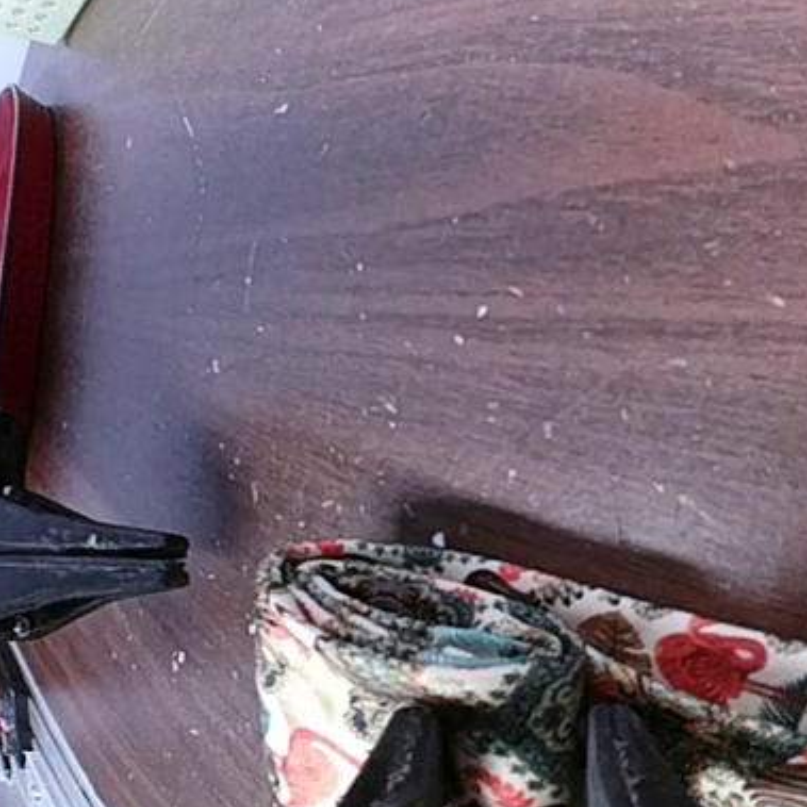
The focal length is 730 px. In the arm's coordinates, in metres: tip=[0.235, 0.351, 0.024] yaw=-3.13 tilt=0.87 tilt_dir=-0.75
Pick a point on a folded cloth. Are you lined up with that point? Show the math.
Folded cloth: at (429, 646)
Spot straight below the gripper: (513, 739)
Gap right in the image: about -0.005 m
Gap up in the image: about 0.015 m
Image right, in the arm's axes = (cos(yaw), sin(yaw)) = (cos(-3.13), sin(-3.13)) = (-1.000, -0.012)
Image up, in the arm's axes = (-sin(yaw), cos(yaw)) = (0.012, -1.000)
Move = gap right * image right + gap up * image up = -0.005 * (-1.000, -0.012) + 0.015 * (0.012, -1.000) = (0.005, -0.015) m
Goal = tip + move = (0.235, 0.351) + (0.005, -0.015) = (0.240, 0.336) m
Length of the move = sqrt(0.005^2 + (-0.015)^2) = 0.016 m
Lined up (within 0.02 m)? 0.016 < 0.02, so yes
